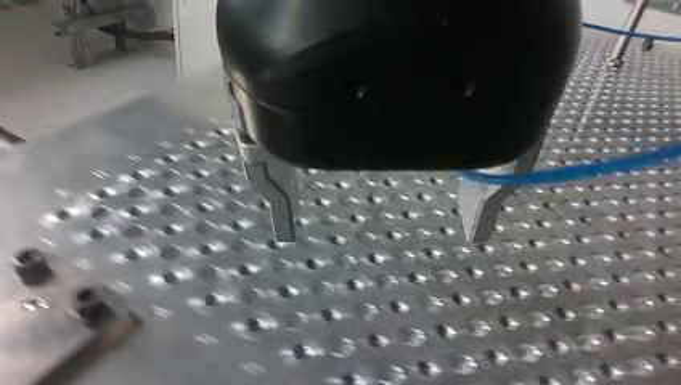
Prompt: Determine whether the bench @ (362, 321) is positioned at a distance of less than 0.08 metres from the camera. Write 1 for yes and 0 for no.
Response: 0

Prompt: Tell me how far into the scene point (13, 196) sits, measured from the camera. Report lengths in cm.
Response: It's 21 centimetres away.

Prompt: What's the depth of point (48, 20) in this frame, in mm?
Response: Approximately 2113 millimetres.

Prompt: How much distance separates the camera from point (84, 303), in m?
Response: Close to 0.16 metres.

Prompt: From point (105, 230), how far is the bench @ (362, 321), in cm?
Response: My estimate is 11 centimetres.

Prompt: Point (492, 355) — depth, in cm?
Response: I'd estimate 18 centimetres.

